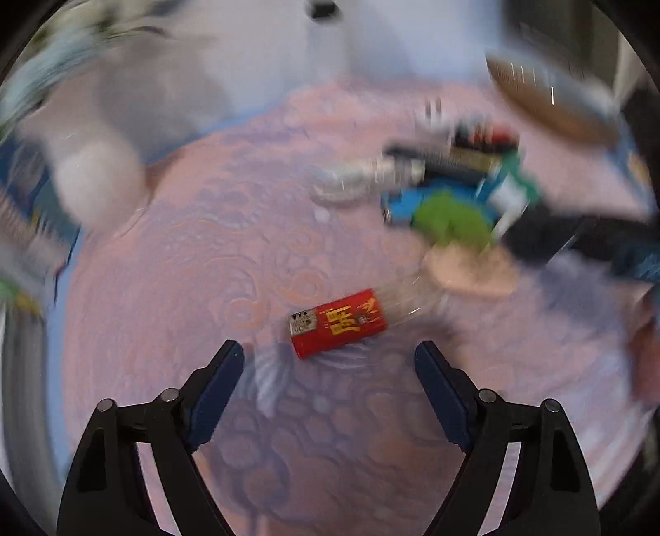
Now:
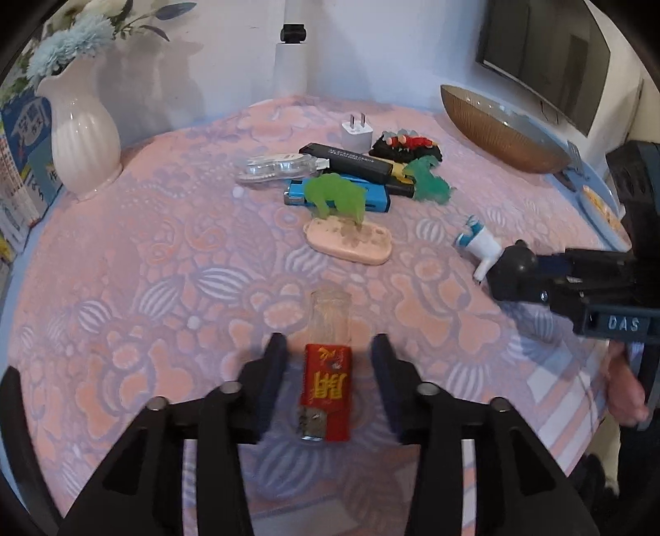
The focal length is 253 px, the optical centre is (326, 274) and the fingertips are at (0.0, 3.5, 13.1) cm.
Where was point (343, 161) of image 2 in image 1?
[439, 163]
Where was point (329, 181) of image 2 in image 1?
[449, 204]
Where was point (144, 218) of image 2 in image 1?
[203, 261]
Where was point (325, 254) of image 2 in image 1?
[454, 294]
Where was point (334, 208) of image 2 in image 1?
[453, 232]
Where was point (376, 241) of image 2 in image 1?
[505, 271]
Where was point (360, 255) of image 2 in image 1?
[491, 290]
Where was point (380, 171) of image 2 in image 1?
[480, 175]
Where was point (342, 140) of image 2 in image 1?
[416, 133]
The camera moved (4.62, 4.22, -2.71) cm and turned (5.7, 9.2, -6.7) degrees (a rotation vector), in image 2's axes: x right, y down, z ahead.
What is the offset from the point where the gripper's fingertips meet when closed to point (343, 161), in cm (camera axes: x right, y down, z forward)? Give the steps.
In image 1: (439, 163)
Lens distortion: too large to triangulate
Estimated depth: about 19.4 cm
Right of the camera: about 1.4 cm
Down from the camera: about -9.4 cm
Offset = (right, down, depth) - fingertips = (1.4, -9.4, 19.4) - (0.0, 3.5, 13.1) = (1.4, -12.9, 6.3) cm
Between the fingers? no
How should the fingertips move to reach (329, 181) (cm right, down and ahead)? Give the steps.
In image 1: (449, 204)
Lens distortion: too large to triangulate
Estimated depth: about 16.1 cm
Right of the camera: about 0.2 cm
Down from the camera: about -6.2 cm
Offset = (right, down, depth) - fingertips = (0.2, -6.2, 16.1) - (0.0, 3.5, 13.1) = (0.2, -9.7, 3.0) cm
Between the fingers? no
